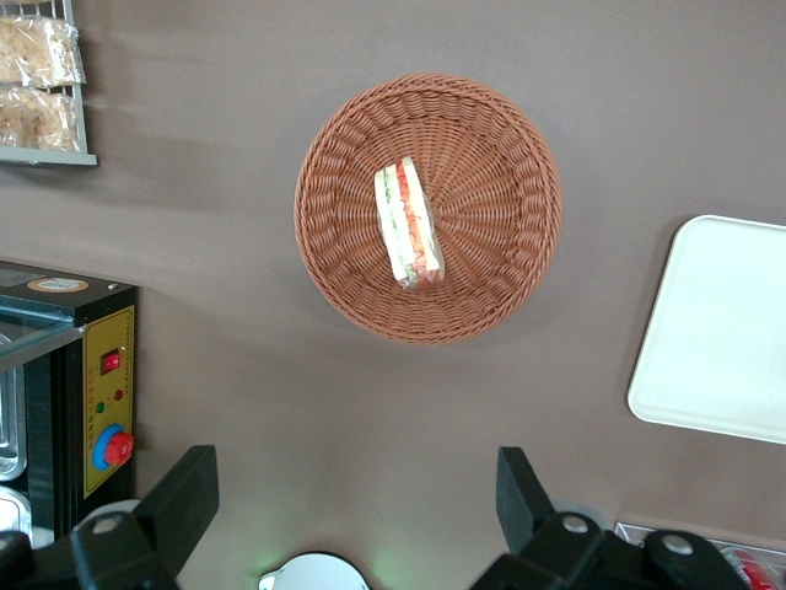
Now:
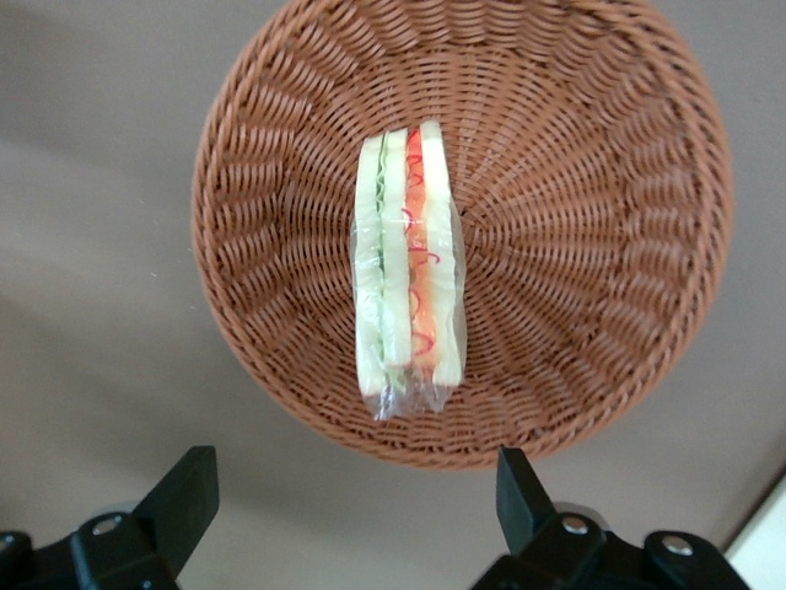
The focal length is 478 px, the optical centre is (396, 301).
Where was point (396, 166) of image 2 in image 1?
[393, 181]
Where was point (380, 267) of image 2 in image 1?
[394, 226]
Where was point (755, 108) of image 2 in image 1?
[568, 122]
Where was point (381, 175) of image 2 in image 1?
[386, 187]
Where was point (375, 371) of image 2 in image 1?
[400, 269]
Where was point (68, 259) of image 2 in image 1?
[217, 270]
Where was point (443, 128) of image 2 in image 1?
[413, 159]
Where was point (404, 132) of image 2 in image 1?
[394, 165]
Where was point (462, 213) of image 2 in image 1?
[431, 200]
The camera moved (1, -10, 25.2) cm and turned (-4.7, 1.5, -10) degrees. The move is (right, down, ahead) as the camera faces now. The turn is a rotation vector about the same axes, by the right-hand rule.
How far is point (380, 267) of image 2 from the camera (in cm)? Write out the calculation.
Match in image 1: (394, 226)
Lens distortion: small
Without the rotation = (394, 226) rotated by (4.7, -1.5, 10) degrees = (398, 185)
Disparity in y = 185 − 267 = -82 px
Pixels from centre = 185 − 301 = -116 px
Depth = (focal length × move down − pixels from centre × move ahead) / disparity = (478 × (-10) − (-116) × 25.2) / (-82) = (-4780 − (-2923.2)) / (-82) = -1856.8 / (-82) = 22.6 cm
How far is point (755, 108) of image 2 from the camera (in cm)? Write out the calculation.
Match in image 1: (568, 122)
Lens distortion: small
Without the rotation = (568, 122) rotated by (4.7, -1.5, 10) degrees = (592, 111)
Disparity in x = 592 − 755 = -163 px
Pixels from centre = 592 − 396 = 196 px
Depth = (focal length × move right − pixels from centre × move ahead) / disparity = (478 × 1 − 196 × 25.2) / (-163) = (478 − 4939.2) / (-163) = -4461.2 / (-163) = 27.4 cm
